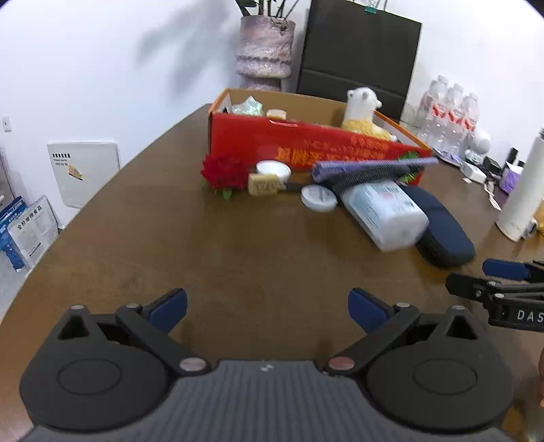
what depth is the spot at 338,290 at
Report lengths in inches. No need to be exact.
8 in
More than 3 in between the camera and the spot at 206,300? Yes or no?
yes
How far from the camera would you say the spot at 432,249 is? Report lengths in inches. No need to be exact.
9 in
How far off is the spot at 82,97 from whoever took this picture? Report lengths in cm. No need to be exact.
61 cm
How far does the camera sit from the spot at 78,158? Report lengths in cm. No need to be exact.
76 cm
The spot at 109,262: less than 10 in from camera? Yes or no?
yes
